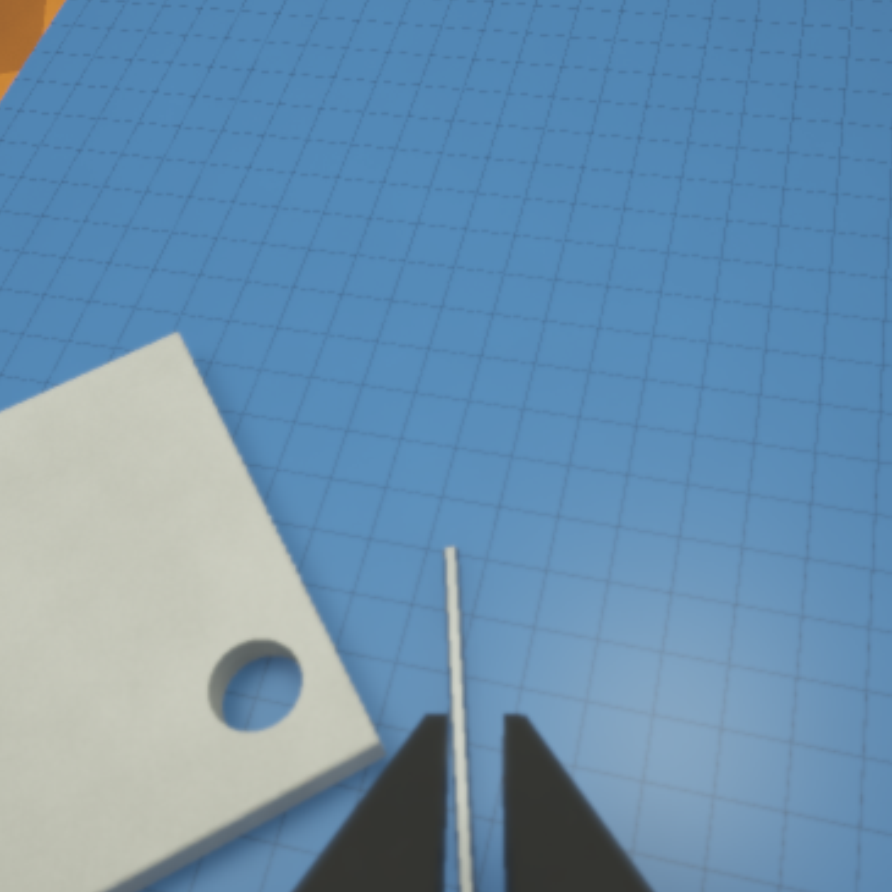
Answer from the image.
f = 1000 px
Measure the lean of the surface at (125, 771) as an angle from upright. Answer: Approximately 90 degrees.
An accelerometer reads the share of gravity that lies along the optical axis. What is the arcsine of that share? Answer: Approximately 58 degrees.
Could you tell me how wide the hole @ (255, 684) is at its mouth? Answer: Approximately 16 millimeters.
